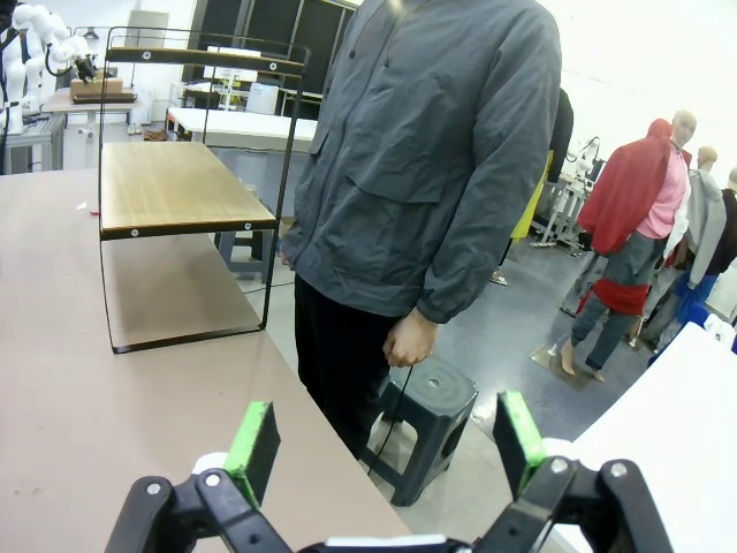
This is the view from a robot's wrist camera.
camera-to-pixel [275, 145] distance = 1.86 metres.
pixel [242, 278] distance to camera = 2.27 metres.
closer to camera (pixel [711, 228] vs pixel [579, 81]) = Pixel [711, 228].
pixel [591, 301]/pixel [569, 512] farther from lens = Pixel [591, 301].
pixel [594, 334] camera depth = 2.74 metres.
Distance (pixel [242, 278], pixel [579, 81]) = 5.30 metres.
